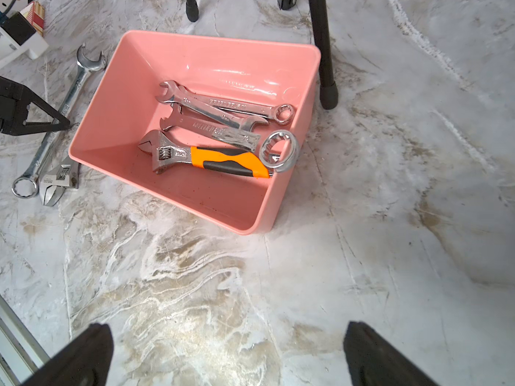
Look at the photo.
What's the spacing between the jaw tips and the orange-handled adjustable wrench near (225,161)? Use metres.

roughly 0.204 metres

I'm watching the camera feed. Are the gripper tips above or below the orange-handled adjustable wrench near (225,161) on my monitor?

below

